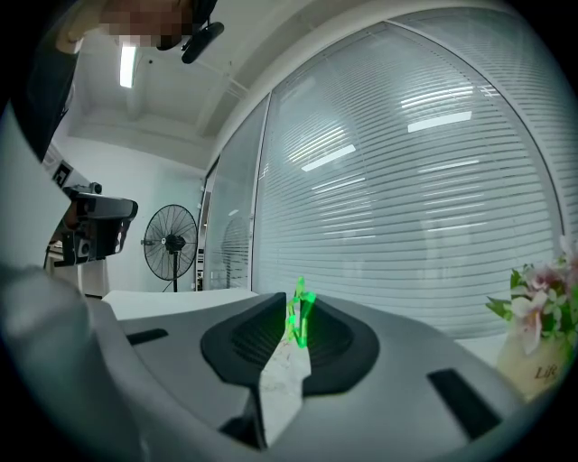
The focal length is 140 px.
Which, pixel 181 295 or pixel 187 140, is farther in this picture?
pixel 187 140

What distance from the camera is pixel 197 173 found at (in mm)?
2117

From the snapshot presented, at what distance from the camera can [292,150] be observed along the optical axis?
1.970 ft

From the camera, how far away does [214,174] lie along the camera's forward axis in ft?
6.699

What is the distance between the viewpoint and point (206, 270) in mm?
1278

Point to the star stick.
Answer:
(300,311)

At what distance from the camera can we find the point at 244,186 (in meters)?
0.875

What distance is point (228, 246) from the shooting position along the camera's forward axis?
91.0 centimetres

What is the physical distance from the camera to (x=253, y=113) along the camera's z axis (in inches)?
42.49

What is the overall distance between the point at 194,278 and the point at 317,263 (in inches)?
90.81

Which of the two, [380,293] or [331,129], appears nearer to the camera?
[380,293]

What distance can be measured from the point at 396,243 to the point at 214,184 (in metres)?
1.790

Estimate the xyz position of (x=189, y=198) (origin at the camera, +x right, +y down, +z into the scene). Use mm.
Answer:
(-1724, -491, 1990)

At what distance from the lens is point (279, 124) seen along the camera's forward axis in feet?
2.373

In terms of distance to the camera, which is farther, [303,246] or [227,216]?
[227,216]

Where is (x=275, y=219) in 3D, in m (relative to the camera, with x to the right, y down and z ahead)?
(-0.070, -0.036, 0.613)

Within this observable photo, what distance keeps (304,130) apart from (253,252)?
650mm

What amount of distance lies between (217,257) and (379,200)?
3.904 ft
